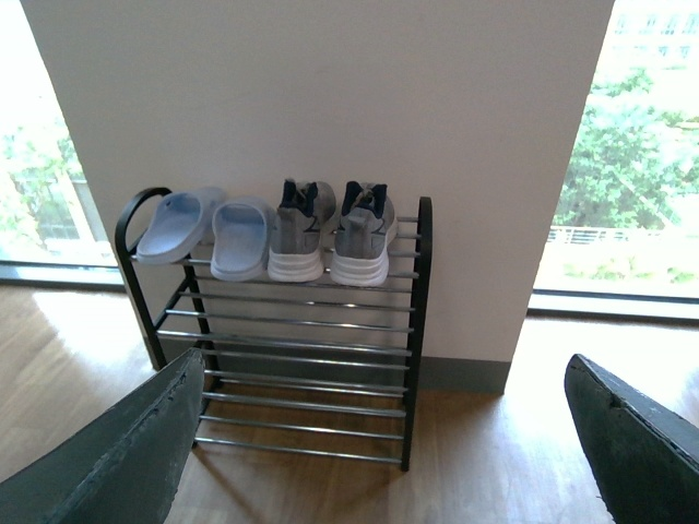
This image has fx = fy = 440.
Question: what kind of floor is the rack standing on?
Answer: It's standing on a brown wood-look floor.

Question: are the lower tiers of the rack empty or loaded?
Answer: The lower tiers are empty.

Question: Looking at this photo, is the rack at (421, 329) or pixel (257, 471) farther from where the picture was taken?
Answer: pixel (257, 471)

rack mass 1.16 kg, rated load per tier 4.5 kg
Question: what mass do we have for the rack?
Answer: The rack's mass is 1.16 kg.

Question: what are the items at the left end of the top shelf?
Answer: They're a pair of light-coloured clogs.

